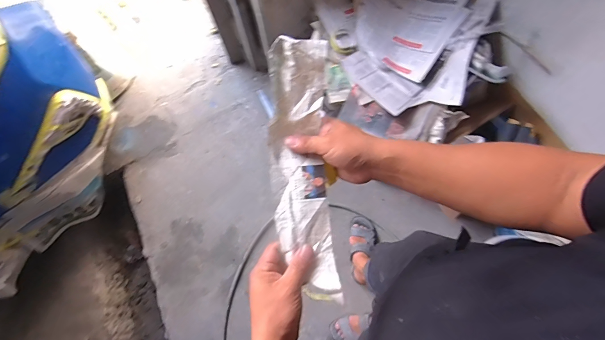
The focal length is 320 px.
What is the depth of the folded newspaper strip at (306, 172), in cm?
38.8
